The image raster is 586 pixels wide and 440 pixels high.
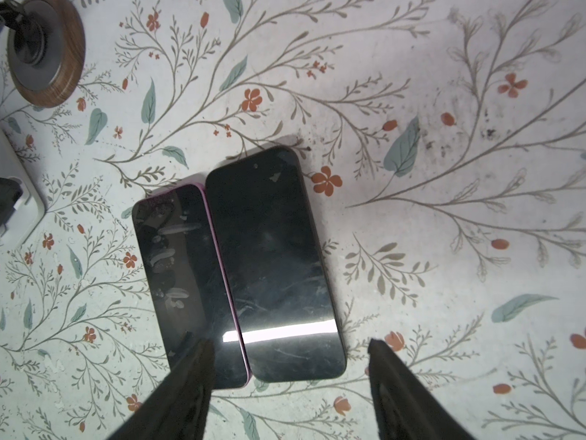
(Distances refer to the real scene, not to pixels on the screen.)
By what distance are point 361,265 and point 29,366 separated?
14.14 inches

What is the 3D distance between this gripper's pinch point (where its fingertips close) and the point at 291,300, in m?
0.068

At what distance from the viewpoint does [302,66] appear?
0.159 meters

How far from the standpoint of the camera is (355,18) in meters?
0.148

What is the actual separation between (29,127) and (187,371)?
0.998 ft

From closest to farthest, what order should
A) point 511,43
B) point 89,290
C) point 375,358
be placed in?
point 375,358 < point 511,43 < point 89,290

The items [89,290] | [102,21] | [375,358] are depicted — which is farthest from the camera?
[89,290]

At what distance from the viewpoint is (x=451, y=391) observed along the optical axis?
15.0cm

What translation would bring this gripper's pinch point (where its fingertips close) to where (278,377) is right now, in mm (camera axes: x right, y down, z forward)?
(-8, 53, 77)

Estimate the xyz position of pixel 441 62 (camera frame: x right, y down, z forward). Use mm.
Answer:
(84, -84, 138)

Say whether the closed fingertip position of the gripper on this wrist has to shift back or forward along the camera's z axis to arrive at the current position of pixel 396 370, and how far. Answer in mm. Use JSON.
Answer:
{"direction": "back", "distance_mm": 20}

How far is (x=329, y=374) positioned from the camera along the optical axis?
162mm

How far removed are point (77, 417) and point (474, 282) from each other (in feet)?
1.196

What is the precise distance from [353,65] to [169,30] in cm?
14.5

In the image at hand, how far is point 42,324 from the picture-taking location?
25.1 centimetres

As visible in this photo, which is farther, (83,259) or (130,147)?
(83,259)

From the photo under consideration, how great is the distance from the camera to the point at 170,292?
0.191m

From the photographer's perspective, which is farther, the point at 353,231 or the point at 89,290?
the point at 89,290

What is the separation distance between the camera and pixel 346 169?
0.515 ft

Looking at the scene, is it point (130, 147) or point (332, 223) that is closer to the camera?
point (332, 223)

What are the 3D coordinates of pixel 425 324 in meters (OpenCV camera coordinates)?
(0.080, 0.059, 0.151)

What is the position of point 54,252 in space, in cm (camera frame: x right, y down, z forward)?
(-23.2, 2.9, 23.8)

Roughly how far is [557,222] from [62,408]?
16.87 inches

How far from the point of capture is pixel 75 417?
24.6 cm

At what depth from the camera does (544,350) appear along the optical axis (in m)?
0.136

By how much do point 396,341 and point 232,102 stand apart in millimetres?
186

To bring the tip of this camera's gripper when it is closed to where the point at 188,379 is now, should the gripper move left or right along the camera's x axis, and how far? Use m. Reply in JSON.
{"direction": "left", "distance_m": 0.029}
